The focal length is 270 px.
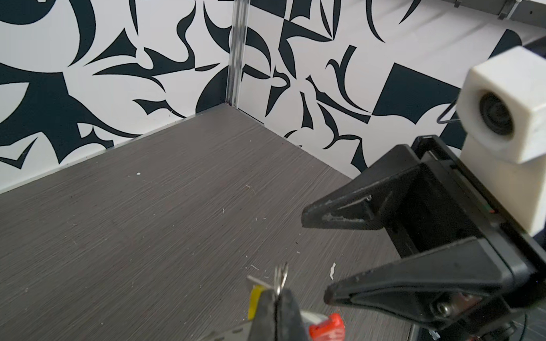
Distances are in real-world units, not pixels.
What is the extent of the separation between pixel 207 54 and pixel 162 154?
1.072 feet

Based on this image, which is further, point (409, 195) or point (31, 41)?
point (31, 41)

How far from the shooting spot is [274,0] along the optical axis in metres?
0.737

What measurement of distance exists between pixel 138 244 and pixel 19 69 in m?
0.360

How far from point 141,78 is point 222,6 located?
1.017ft

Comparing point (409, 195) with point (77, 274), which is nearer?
point (409, 195)

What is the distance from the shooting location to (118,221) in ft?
1.680

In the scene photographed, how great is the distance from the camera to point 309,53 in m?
0.739

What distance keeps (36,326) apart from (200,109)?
643mm

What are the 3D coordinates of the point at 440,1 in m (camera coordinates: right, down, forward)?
(0.344, -0.326, 0.529)

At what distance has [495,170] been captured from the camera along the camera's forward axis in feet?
0.461

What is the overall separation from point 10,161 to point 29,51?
0.204m

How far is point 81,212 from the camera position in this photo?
0.513 metres

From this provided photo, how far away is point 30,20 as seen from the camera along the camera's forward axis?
0.449m

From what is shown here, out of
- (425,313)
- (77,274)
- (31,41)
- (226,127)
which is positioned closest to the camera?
(425,313)

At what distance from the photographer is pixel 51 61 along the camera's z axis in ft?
1.638

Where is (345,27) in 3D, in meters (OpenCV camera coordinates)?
(0.184, -0.339, 0.657)

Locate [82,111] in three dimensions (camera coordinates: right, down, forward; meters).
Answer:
(-0.420, -0.122, 0.588)

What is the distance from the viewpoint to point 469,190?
0.490 ft

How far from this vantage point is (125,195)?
56.0 centimetres

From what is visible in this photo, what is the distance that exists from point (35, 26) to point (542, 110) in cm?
66.1

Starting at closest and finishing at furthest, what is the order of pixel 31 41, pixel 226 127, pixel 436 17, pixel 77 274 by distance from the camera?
1. pixel 77 274
2. pixel 31 41
3. pixel 436 17
4. pixel 226 127
